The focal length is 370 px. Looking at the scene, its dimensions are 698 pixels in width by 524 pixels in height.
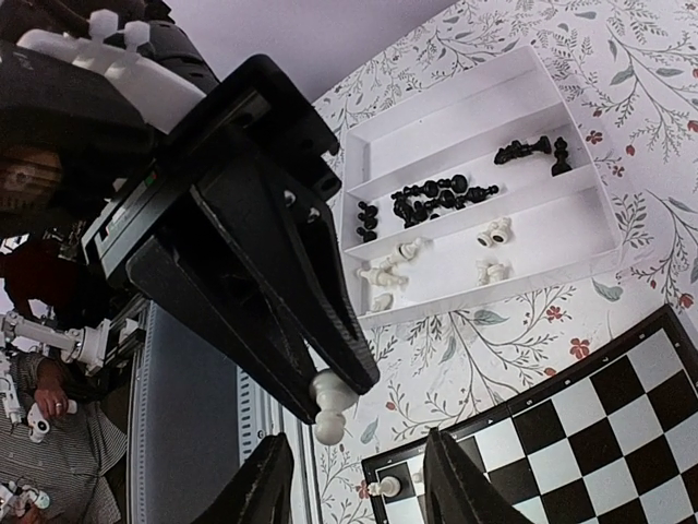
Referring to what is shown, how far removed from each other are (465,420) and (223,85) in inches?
10.70

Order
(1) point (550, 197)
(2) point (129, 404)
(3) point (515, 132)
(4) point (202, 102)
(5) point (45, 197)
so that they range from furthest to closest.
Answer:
(2) point (129, 404), (3) point (515, 132), (1) point (550, 197), (4) point (202, 102), (5) point (45, 197)

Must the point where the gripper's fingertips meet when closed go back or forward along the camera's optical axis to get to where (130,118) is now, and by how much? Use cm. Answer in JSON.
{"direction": "back", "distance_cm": 2.7}

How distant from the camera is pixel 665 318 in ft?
0.63

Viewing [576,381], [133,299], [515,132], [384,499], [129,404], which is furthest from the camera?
[133,299]

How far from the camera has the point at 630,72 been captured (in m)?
0.28

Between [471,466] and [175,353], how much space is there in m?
0.67

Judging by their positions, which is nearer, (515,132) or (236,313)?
(236,313)

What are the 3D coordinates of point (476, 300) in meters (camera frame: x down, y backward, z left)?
(0.035, -0.302, -0.106)

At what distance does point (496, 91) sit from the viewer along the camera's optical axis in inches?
15.08

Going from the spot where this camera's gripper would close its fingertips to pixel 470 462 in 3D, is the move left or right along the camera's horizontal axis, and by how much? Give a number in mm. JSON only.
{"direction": "right", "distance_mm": 26}

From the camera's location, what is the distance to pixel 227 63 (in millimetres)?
625

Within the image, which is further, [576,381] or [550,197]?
[550,197]

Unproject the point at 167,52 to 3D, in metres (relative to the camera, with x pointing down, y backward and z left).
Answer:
(-0.091, -0.133, 0.081)

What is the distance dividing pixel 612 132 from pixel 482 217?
15.7 centimetres

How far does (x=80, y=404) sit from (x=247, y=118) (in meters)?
1.12

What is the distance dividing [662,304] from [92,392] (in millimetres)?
1258

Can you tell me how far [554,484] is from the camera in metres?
0.20

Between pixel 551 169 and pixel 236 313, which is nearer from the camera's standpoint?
pixel 236 313

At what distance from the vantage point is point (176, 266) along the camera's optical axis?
103 mm

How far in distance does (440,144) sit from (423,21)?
0.33 meters

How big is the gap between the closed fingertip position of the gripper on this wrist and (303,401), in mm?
22

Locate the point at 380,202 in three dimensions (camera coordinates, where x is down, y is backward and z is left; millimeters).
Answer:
(-67, -430, -34)

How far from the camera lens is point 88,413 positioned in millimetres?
817

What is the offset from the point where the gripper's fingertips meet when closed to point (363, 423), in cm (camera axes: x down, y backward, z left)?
(10.5, -24.1, -1.1)

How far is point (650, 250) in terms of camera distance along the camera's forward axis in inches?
8.88

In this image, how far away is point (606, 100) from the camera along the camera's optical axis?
28.9 centimetres
